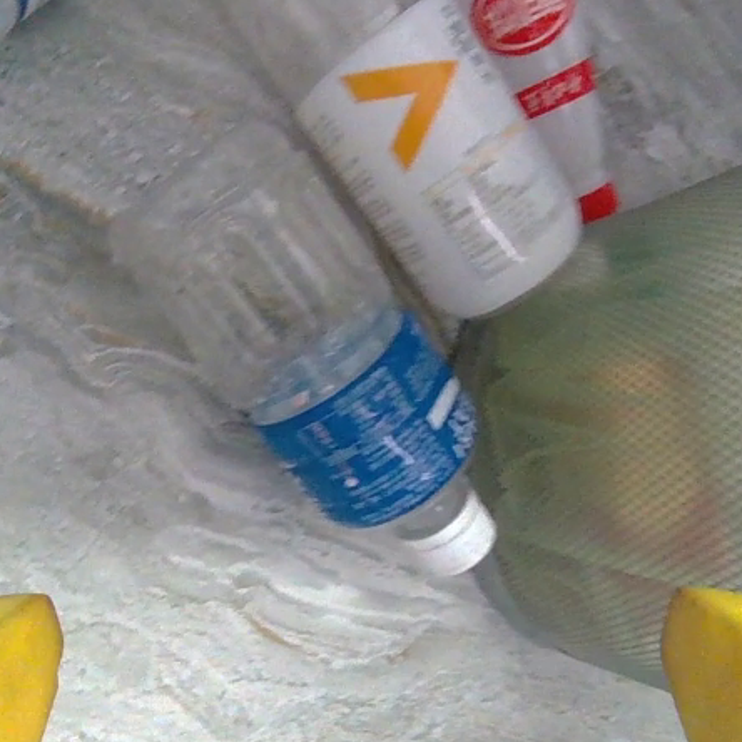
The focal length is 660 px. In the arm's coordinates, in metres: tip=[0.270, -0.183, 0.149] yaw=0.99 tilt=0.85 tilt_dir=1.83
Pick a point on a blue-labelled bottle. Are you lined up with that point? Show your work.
Blue-labelled bottle: pixel (366, 421)
Where the gripper would land if lowered vertically: (96, 549)
Error right in the image ~ 0.057 m
Error up in the image ~ 0.037 m
Image right, in the arm's axes = (cos(yaw), sin(yaw)) = (cos(0.99), sin(0.99)) = (0.549, 0.836)
Image up, in the arm's axes = (-sin(yaw), cos(yaw)) = (-0.836, 0.549)
Move = error right * image right + error up * image up = 0.057 * (0.549, 0.836) + 0.037 * (-0.836, 0.549) = (0.000, 0.068) m
New position = tip + move = (0.270, -0.183) + (0.000, 0.068) = (0.270, -0.115) m
Distance to move = sqrt(0.000**2 + 0.068**2) = 0.068 m
Lined up (within 0.02 m)? 0.068 >= 0.02, so no
